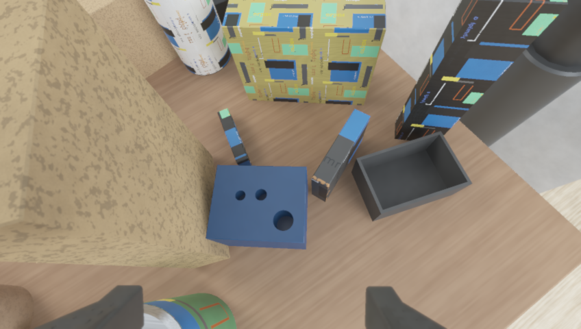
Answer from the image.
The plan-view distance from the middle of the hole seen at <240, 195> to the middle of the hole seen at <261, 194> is 1.8 cm.
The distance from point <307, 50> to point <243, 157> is 12.7 cm.
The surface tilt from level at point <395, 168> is 0°.
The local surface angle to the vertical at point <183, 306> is 0°.
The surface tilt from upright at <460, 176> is 1°.
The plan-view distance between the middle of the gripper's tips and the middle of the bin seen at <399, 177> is 14.9 cm.
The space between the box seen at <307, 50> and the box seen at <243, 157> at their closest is 3.1 cm.
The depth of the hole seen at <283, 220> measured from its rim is 2.5 cm.
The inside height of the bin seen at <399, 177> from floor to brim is 3.6 cm.
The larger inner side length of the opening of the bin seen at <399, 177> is 8.3 cm.
